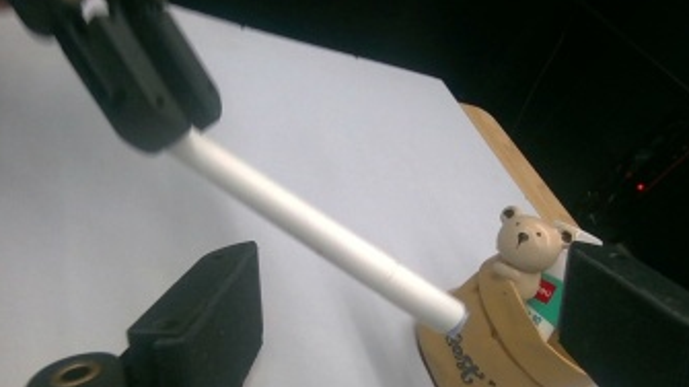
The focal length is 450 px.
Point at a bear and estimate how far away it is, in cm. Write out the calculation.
Pixel: (531, 241)
Edge pixels: (503, 276), (542, 218)
Apparent span = √((542 − 503)² + (276 − 218)²) = 70 px
Actual span ≈ 3.1 cm
Depth = focal length × actual span / apparent span = 450 × 3.1 / 70 = 19.9 cm
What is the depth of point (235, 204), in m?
0.266
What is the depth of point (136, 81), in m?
0.131
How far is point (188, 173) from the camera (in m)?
0.264
